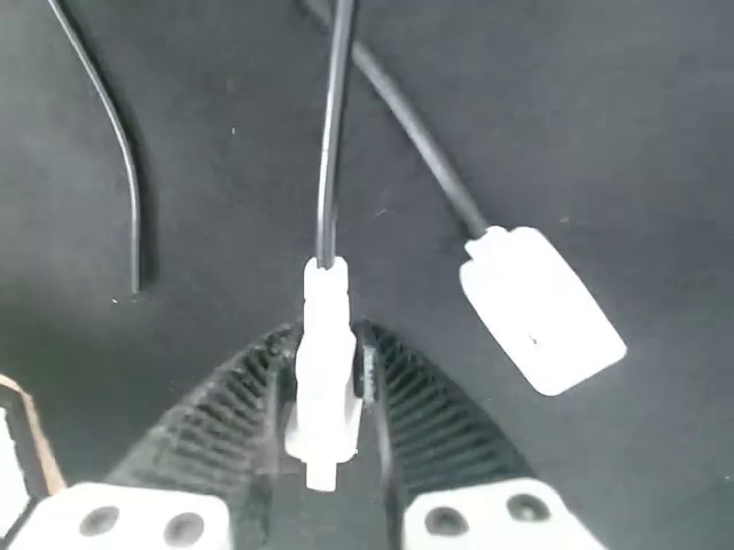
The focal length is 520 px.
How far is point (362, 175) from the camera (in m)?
0.163
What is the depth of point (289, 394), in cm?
11.7
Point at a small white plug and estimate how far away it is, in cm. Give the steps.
Pixel: (529, 297)
Edges: (485, 234), (585, 378)
Size in the image = sqrt((585 - 485)^2 + (378 - 234)^2) = 175 px
Physical size ≈ 5.7 cm
Distance from the camera = focal length * physical size / size in the image = 520 * 5.7 / 175 = 16.9 cm
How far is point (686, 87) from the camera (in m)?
0.148
